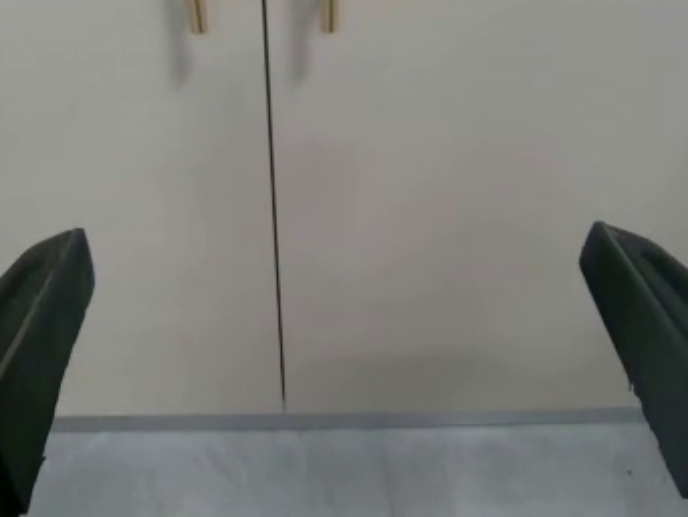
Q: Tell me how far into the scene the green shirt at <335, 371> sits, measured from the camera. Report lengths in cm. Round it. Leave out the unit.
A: No green shirt visible
